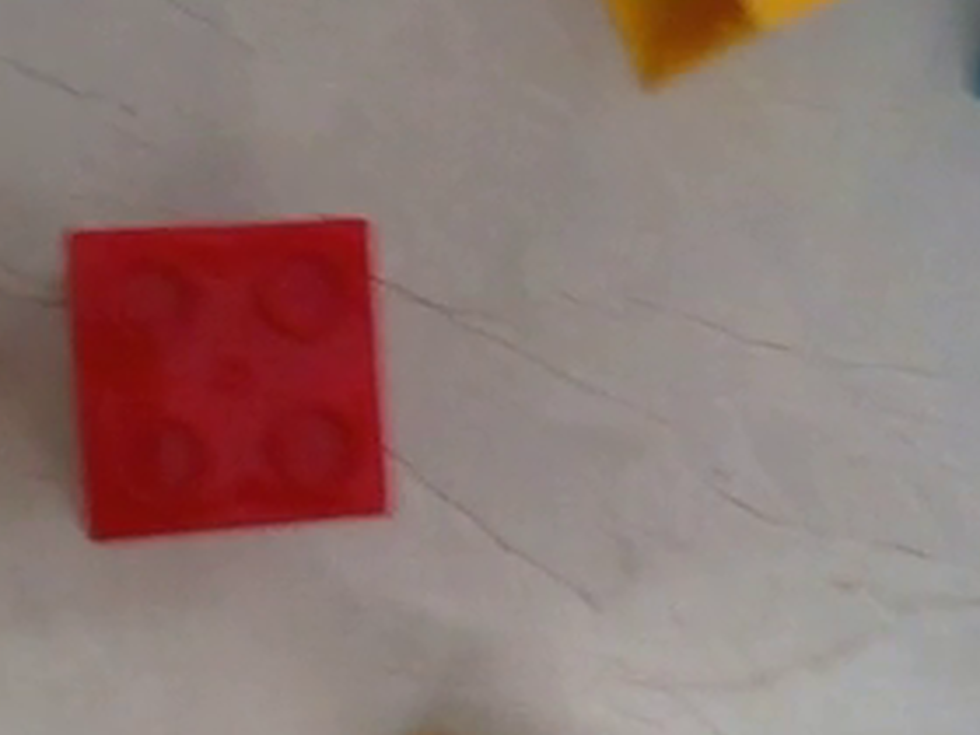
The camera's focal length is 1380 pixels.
Is the red lego at 229,372 more than 1.7 inches wide from edge to edge?
(A) No (B) Yes
Answer:
(A) No
what sideways direction should the red lego at 229,372 move in to be centred in the image horizontally?
(A) left (B) right
Answer:
(B) right
